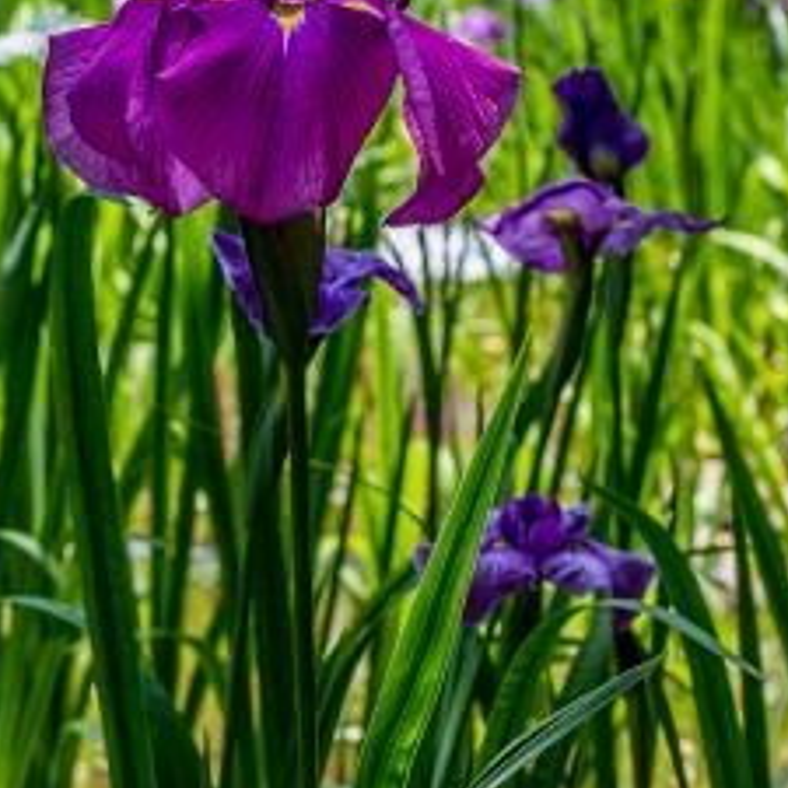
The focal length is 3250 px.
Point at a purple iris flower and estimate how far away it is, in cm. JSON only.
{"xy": [271, 96], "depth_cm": 102.1}
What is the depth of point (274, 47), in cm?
102.7
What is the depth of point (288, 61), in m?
1.02
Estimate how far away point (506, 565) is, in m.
1.27
